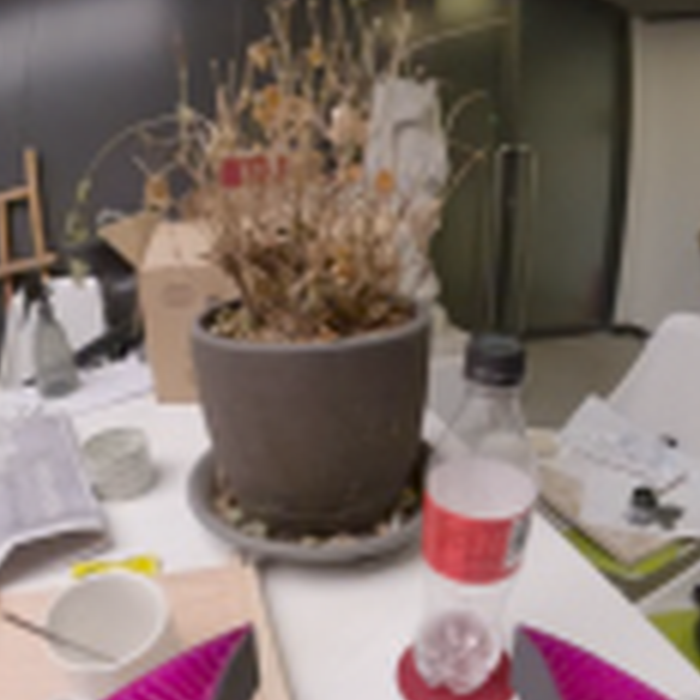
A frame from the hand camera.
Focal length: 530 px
What is the direct line distance between the dried bouquet at (310, 238) and the small red coaster at (455, 690) (millimetres)? Number only.
368

How far away from the viewer does the small red coaster at (455, 690) sit (millimetres)? Number only.
303

Need the closer of the spot at (431, 425) and the dried bouquet at (310, 238) to the camera.
dried bouquet at (310, 238)

Find the distance between the spot at (552, 497) and the camera. (in millimetres) Number only.
959

Who is nearer to the camera, the spot at (202, 624) or the spot at (153, 75)?
spot at (202, 624)

Determine the additional camera distance of the spot at (298, 3) over the spot at (636, 636). (in millimetres) Number only.
1864

